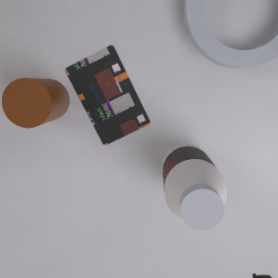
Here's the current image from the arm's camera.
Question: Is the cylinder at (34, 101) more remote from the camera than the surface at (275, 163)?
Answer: no

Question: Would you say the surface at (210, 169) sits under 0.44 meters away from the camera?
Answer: yes

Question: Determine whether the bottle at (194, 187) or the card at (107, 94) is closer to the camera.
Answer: The nearer one is the bottle.

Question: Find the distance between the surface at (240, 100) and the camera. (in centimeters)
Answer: I'd estimate 34 centimeters.

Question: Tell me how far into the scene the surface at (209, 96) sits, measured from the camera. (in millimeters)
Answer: The camera is 338 millimeters from the surface at (209, 96).

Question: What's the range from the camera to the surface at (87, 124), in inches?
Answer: I'd say 14 inches.

